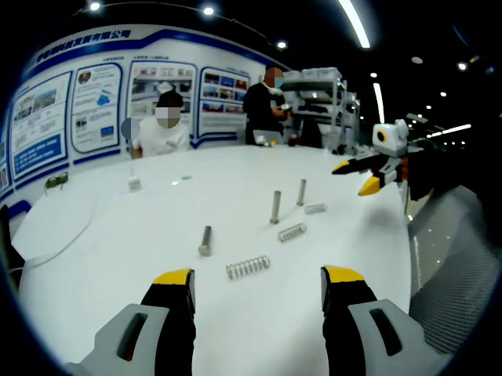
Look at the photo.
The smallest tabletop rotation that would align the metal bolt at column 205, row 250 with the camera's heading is 2 degrees.
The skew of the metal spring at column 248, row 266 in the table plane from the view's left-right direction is 24 degrees.
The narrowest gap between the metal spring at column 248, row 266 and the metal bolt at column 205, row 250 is 4 cm.
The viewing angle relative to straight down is 69 degrees.
